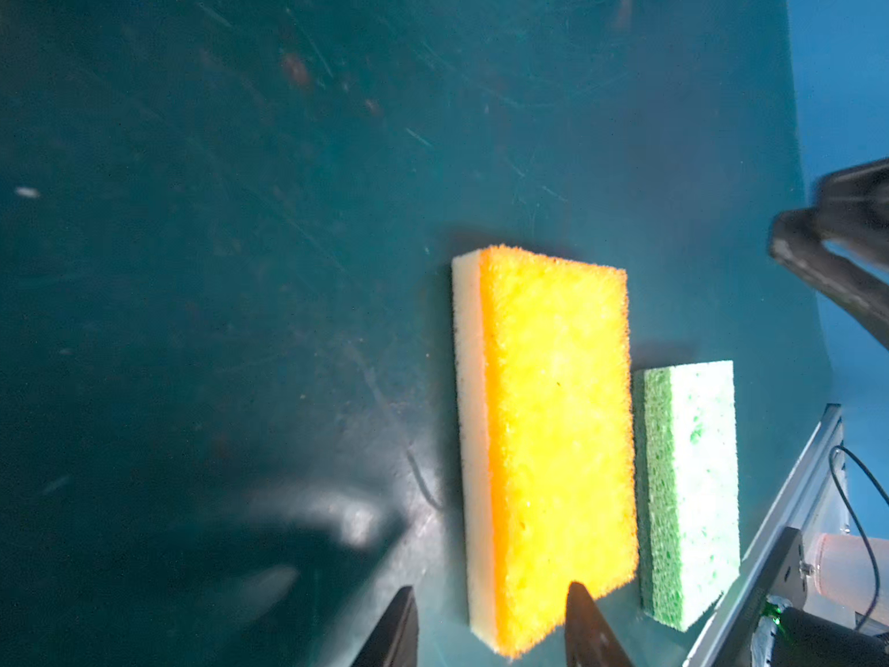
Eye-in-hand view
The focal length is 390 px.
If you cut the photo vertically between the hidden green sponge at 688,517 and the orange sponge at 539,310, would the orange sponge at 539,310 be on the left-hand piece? yes
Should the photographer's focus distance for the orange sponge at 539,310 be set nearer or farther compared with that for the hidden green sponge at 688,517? nearer
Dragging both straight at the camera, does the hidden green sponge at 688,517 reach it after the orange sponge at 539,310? yes
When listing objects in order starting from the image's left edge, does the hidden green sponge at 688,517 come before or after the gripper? after
